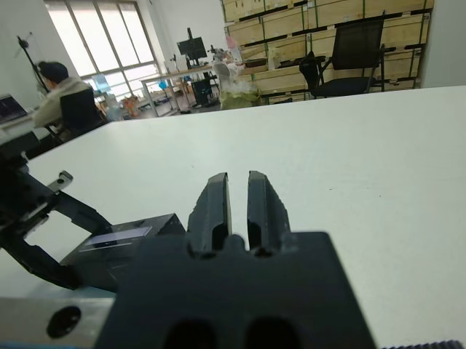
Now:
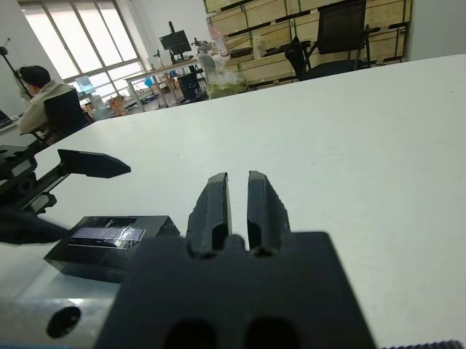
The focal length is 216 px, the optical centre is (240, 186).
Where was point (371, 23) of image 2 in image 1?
[387, 43]
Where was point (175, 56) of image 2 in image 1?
[191, 61]
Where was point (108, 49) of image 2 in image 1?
[126, 50]
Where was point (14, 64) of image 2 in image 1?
[34, 58]
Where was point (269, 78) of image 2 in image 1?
[281, 90]
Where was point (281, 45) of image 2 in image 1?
[296, 58]
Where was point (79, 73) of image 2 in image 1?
[96, 71]
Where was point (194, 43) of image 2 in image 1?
[210, 51]
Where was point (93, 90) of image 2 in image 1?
[108, 89]
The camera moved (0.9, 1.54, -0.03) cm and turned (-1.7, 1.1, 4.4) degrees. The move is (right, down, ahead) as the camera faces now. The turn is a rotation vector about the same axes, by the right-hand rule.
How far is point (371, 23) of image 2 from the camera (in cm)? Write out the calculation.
Same point in image 1: (387, 43)
Lens distortion: small
Without the rotation = (387, 43) rotated by (1.7, -1.1, -4.4) degrees = (372, 25)
Parallax in y = 25 - 23 = 2 px, too small to triangulate
Depth: about 207.9 cm
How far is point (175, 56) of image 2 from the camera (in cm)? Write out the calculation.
Same point in image 1: (191, 61)
Lens distortion: small
Without the rotation = (191, 61) rotated by (1.7, -1.1, -4.4) degrees = (176, 56)
Parallax in x = 176 - 175 = 1 px, too small to triangulate
Depth: about 369.6 cm
